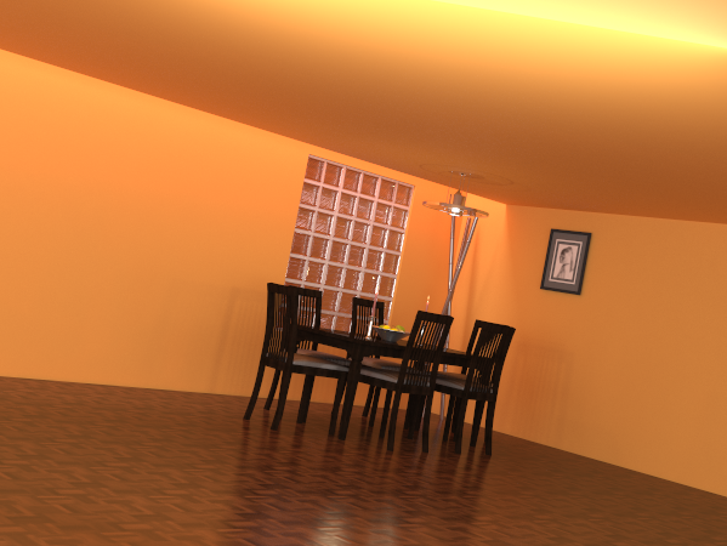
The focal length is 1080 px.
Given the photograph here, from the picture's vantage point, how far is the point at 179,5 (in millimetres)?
3808

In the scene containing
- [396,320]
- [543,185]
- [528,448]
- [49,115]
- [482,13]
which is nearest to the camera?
[482,13]

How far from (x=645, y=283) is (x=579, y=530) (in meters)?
3.05

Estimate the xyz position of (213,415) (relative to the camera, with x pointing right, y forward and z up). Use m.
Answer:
(-0.85, 6.13, -0.81)

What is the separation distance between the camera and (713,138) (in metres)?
4.31

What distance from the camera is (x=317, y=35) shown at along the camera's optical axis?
386 centimetres

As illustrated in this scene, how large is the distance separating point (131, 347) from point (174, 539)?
354 centimetres

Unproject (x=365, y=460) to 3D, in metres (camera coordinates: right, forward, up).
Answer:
(0.01, 5.50, -0.96)

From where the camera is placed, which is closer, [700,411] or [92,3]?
[92,3]

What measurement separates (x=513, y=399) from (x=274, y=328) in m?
2.51

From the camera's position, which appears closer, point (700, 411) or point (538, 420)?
point (700, 411)

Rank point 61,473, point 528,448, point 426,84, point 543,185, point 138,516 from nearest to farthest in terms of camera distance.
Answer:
point 138,516
point 61,473
point 426,84
point 543,185
point 528,448

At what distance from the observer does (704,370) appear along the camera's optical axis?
690 centimetres

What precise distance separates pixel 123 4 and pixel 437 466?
2.97 metres

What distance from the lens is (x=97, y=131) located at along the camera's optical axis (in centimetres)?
639

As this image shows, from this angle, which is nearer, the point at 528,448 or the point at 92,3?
the point at 92,3

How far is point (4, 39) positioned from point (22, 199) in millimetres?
1176

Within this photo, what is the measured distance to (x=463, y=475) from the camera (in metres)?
5.60

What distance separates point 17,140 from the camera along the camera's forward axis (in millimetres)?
6070

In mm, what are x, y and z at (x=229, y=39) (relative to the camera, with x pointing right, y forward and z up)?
(-518, 4208, 908)

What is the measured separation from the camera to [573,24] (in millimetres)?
3089

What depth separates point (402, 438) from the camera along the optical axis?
6629mm

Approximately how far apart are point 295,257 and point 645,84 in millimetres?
4178
